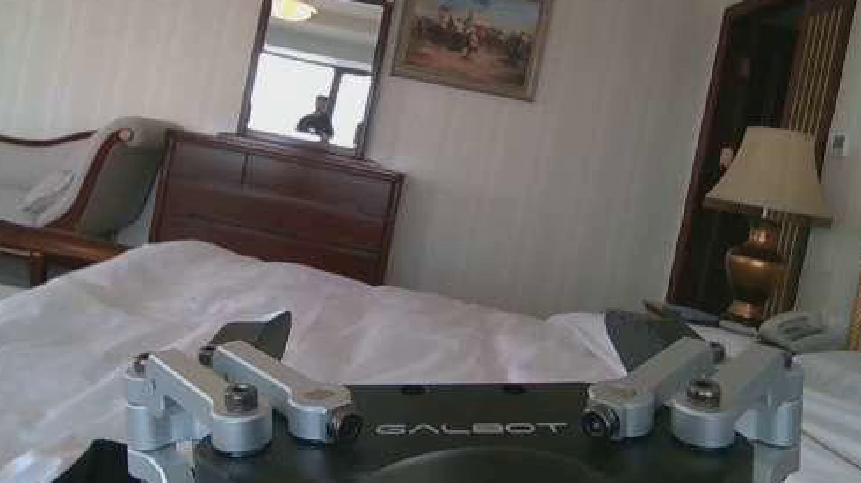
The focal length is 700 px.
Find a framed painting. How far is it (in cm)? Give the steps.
Location: (470, 32)
Endpoints: (401, 20), (541, 47)
Apparent size = √((541 − 401)² + (47 − 20)²) = 143 px
Real size ≈ 76.7 cm
Distance = focal length × real size ÷ apparent size = 700 × 76.7 ÷ 143 = 375.5 cm
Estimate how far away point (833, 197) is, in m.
2.48
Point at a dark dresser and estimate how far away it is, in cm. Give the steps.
Location: (271, 201)
Endpoints: (160, 181), (393, 226)
Apparent size = √((393 − 160)² + (226 − 181)²) = 237 px
Real size ≈ 111.9 cm
Distance = focal length × real size ÷ apparent size = 700 × 111.9 ÷ 237 = 330.5 cm
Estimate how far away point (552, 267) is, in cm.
376.2
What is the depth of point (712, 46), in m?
3.76
